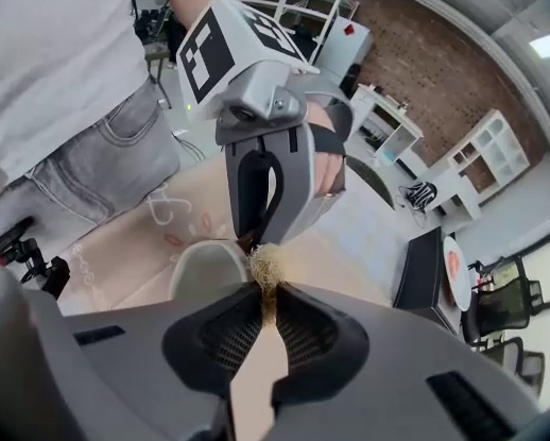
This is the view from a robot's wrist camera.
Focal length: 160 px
Depth estimate for the surface at <208, 170>, please. Reply in plain English. It's roughly 269 mm from the lens.
Depth estimate for the surface at <409, 181>, please. Reply in plain English. It's roughly 2259 mm from the lens.
Depth estimate for the surface at <235, 171>, please. Reply in plain English. It's roughly 137 mm from the lens.
Depth estimate for the surface at <219, 301>, please. Reply in plain English. It's roughly 79 mm from the lens.
Depth estimate for the surface at <363, 65>, please. Reply in plain English. It's roughly 1734 mm from the lens.
Depth estimate for the surface at <393, 226>, please. Reply in plain English. It's roughly 364 mm from the lens.
